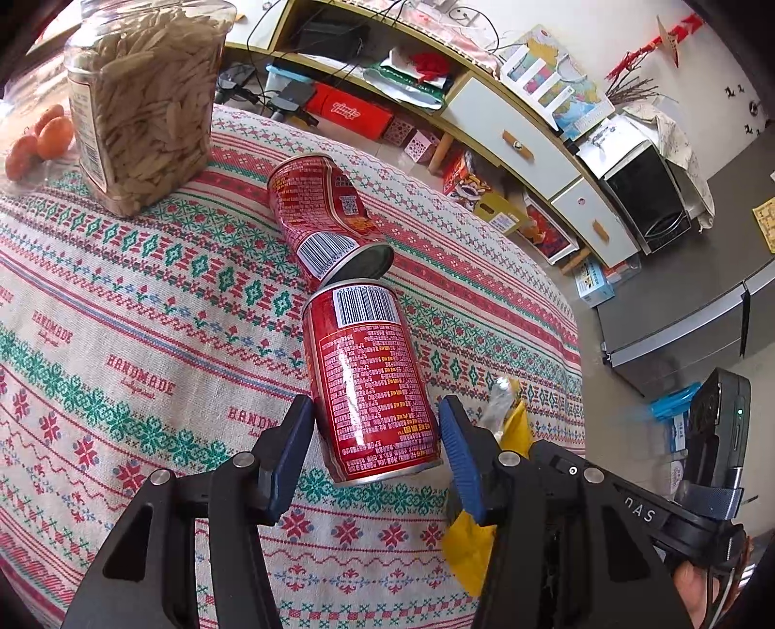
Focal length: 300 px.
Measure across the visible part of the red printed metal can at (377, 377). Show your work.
Real size ≈ 4.0 cm
Edge pixels: (312, 390), (418, 370)
Size in the image = √((418 - 312)² + (390 - 370)²) = 108 px
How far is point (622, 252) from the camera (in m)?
0.923
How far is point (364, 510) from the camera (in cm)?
14.3
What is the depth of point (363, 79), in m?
0.608
